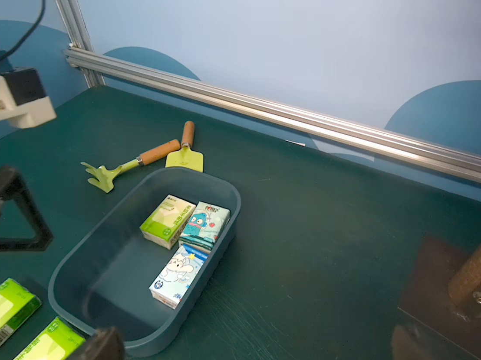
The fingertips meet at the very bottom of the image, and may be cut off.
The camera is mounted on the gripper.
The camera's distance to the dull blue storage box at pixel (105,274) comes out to 42 centimetres.
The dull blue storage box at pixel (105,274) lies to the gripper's left.
